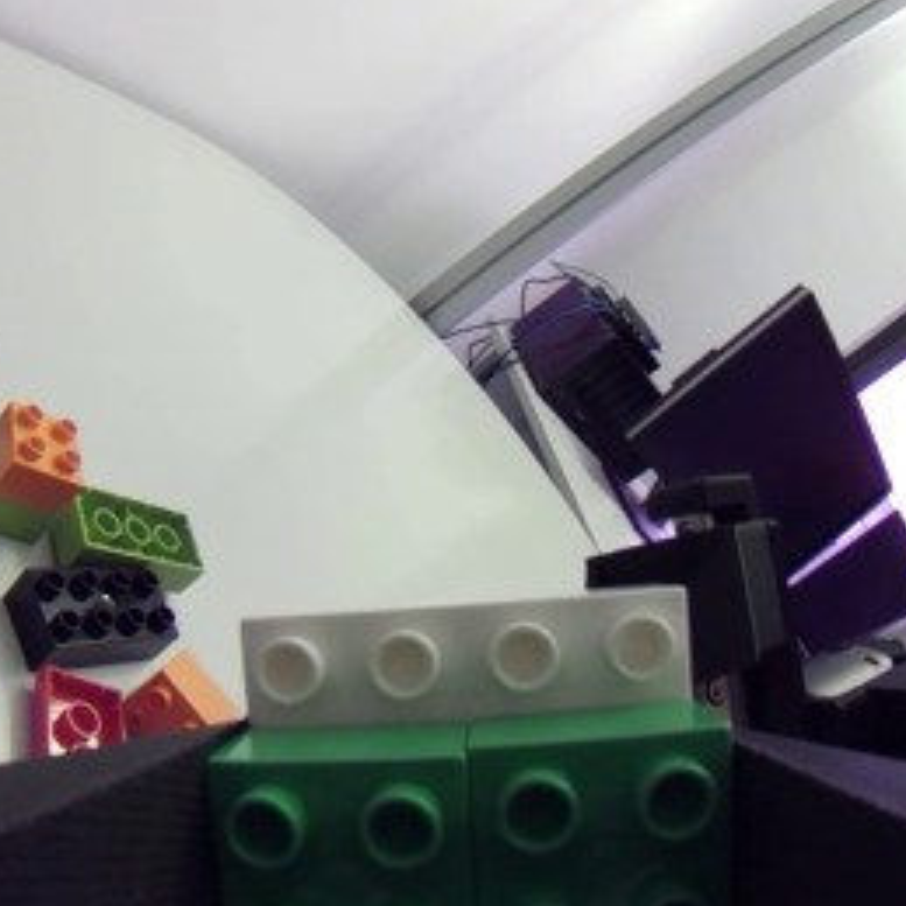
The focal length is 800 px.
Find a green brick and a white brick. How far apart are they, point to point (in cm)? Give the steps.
Green brick: pixel (491, 834), depth ≈ 9.7 cm
White brick: pixel (477, 655), depth ≈ 11.2 cm
Gap in the image plane ≈ 2.1 cm
Depth gap = 11.2 − 9.7 = 1.5 cm
Total distance = √(gap in the image plane² + depth gap²) = √(2.1² + 1.5²) = 2.6 cm
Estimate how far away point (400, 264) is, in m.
1.39
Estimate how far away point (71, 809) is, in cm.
6.3
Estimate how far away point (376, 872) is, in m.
0.10
